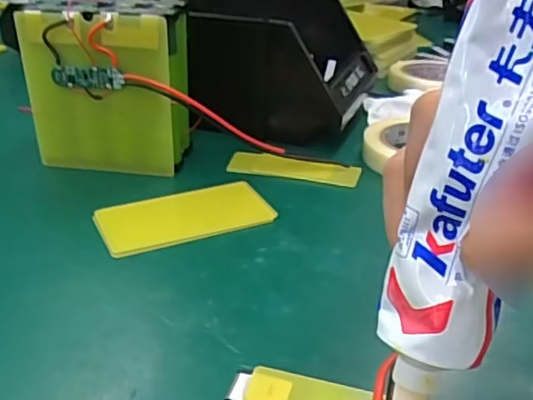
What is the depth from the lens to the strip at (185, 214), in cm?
49.0
